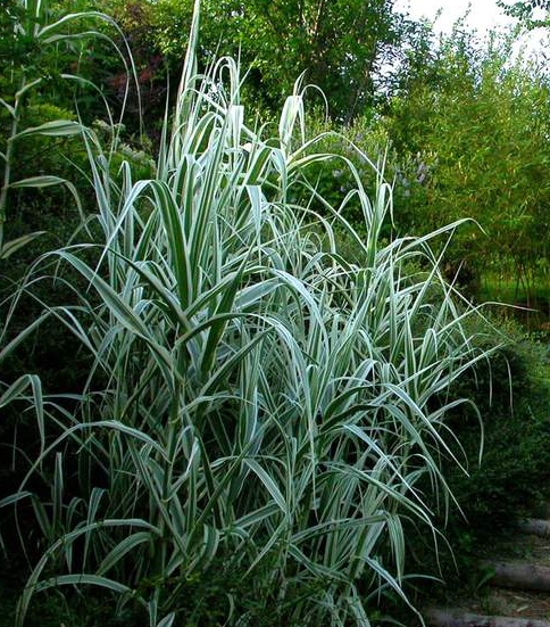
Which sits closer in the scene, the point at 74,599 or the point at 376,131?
the point at 74,599

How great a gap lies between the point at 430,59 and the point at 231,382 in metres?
13.1

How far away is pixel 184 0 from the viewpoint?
45.3ft

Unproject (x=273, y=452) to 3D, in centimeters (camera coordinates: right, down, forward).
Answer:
(-1, 42, 293)

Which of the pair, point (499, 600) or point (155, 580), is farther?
point (499, 600)

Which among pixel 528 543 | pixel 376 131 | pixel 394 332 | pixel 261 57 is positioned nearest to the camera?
pixel 394 332

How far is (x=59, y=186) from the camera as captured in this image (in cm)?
392

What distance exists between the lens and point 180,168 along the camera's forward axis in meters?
2.70

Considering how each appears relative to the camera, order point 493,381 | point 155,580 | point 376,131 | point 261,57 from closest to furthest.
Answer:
point 155,580
point 493,381
point 376,131
point 261,57

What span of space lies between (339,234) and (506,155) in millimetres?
3953

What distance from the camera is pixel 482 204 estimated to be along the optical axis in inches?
356

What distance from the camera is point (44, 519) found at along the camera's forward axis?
2.65 m

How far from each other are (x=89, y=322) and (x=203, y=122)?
2.49ft

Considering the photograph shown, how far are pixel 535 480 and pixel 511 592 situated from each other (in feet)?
2.64

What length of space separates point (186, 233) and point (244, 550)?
89 centimetres

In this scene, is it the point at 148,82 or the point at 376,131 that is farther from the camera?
the point at 148,82

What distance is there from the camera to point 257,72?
15.0m

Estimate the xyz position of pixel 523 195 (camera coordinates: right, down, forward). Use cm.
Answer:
(235, -112, 909)

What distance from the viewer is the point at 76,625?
7.58 feet

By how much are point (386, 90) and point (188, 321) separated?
13.3 meters

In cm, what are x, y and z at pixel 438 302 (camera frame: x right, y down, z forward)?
(94, -7, 552)

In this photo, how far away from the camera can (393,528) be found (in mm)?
2934

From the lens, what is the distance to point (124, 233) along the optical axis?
2.77 m
